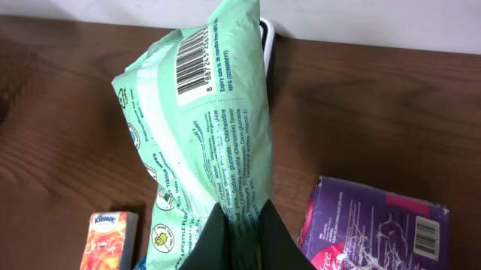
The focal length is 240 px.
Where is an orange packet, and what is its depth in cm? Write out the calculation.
Location: (107, 252)
Endpoints: (87, 238), (132, 245)
Size in the image = √((132 - 87)² + (245 - 238)²) = 46 px
Real size ≈ 5.5 cm
Distance from the camera = focal length × real size / size in the image = 240 × 5.5 / 46 = 28.7 cm
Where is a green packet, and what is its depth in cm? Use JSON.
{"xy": [191, 87], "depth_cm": 9.1}
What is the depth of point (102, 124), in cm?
40.6
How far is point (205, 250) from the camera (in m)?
0.062
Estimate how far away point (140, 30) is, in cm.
49.2
